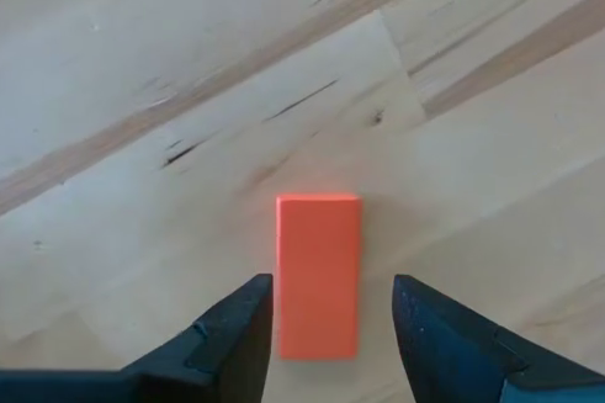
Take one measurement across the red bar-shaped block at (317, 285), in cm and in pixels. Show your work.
Real span ≈ 6.1 cm
Endpoints: (317, 359), (319, 195)
Apparent span = sqrt((319 - 317)^2 + (359 - 195)^2) = 164 px
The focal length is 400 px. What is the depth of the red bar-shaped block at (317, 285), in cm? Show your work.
Distance from the camera = focal length * real span / apparent span = 400 * 6.1 / 164 = 14.9 cm
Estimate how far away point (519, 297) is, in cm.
16.4
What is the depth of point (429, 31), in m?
0.142
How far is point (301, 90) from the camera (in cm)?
14.4
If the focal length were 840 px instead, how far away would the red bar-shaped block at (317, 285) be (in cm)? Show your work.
Distance from the camera = focal length * real span / apparent span = 840 * 6.1 / 164 = 31.2 cm
